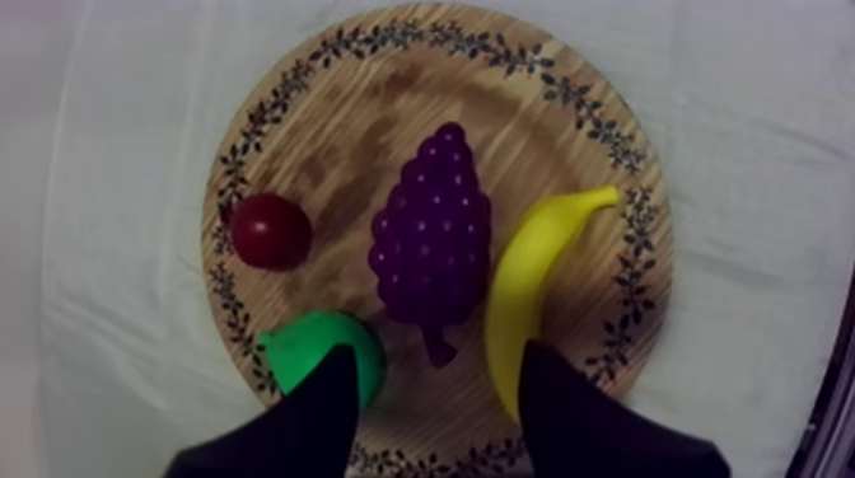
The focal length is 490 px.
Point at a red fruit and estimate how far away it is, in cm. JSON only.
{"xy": [269, 221], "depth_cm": 29.8}
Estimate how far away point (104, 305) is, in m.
0.402
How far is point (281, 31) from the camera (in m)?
0.337
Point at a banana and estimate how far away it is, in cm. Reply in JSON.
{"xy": [547, 234], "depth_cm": 26.8}
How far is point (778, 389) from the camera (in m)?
0.264
